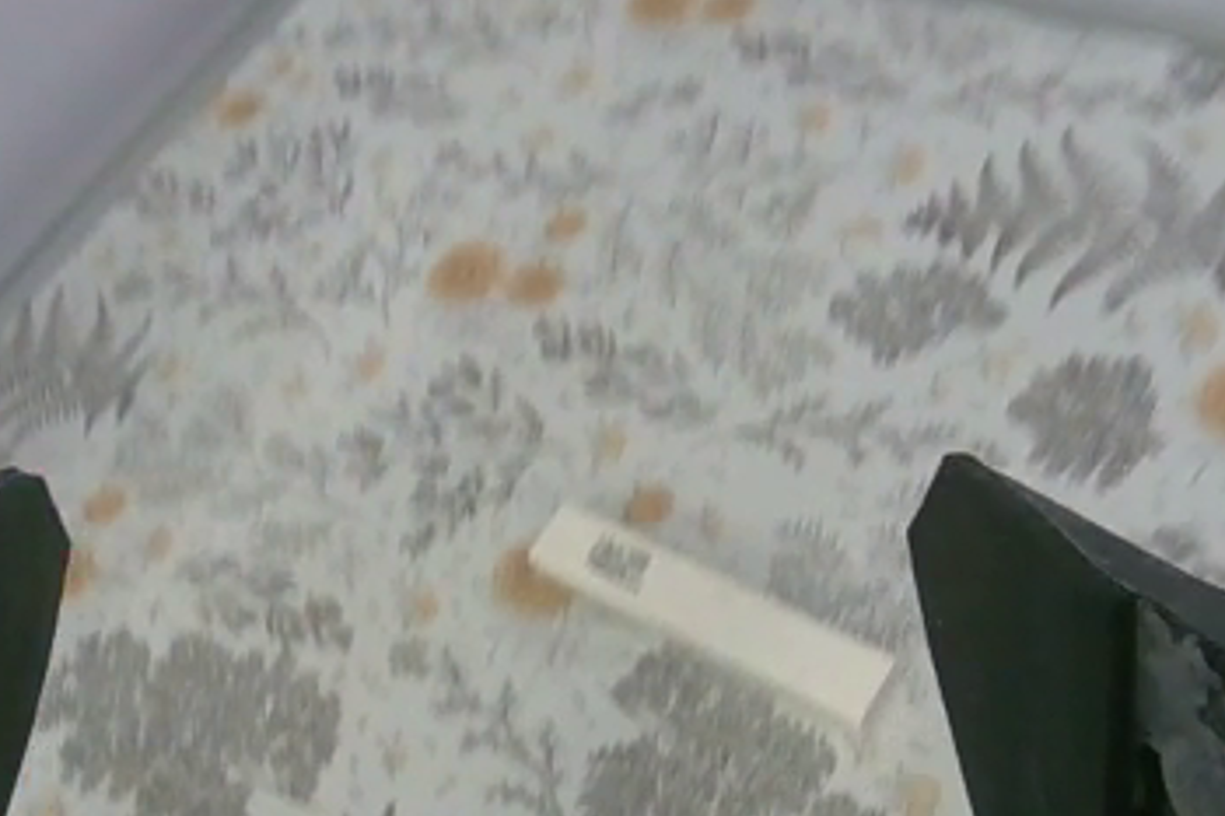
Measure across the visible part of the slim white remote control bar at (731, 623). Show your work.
Real size ≈ 15.3 cm
Edges: (544, 530), (876, 696)
Apparent size = √((876 - 544)² + (696 - 530)²) = 371 px
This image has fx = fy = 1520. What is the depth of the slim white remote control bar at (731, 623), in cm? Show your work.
Depth = focal length · real size / apparent size = 1520 · 15.3 / 371 = 62.7 cm
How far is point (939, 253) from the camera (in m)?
0.67
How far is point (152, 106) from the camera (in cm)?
94.0
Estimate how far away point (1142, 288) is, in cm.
62.7
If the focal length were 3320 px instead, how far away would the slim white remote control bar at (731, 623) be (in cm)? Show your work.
Depth = focal length · real size / apparent size = 3320 · 15.3 / 371 = 136.9 cm
